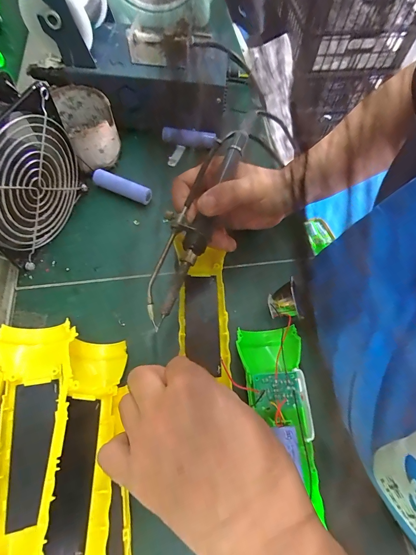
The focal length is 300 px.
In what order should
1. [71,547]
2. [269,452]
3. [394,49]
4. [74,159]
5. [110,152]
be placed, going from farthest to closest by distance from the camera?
[394,49]
[110,152]
[74,159]
[71,547]
[269,452]

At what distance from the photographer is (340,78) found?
1088mm

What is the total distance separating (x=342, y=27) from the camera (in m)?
0.959

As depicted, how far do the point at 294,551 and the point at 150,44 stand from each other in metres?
0.447

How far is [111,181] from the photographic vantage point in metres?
0.325

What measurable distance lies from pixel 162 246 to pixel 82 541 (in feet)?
0.768

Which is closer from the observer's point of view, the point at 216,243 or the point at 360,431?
the point at 360,431

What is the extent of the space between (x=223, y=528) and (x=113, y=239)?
259mm

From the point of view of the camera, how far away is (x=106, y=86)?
1.071 feet

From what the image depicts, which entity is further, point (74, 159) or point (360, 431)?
point (74, 159)

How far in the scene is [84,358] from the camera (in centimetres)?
24.3

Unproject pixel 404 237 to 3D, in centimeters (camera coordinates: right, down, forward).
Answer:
(10.5, -2.1, 15.8)

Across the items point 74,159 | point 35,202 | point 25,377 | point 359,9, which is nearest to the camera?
point 25,377

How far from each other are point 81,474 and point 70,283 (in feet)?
0.518

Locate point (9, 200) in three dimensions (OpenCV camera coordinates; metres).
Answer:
(-0.156, -0.061, 0.232)

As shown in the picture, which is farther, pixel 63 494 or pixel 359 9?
pixel 359 9

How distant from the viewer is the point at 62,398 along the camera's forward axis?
0.198 meters

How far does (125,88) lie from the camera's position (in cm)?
32.5

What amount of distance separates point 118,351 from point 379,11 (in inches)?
50.70

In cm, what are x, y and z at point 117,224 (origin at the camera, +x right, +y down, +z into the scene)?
(-9.8, -5.7, 31.8)

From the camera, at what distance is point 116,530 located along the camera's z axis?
0.633 feet

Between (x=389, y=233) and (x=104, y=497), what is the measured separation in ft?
0.790

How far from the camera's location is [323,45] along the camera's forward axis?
995 mm
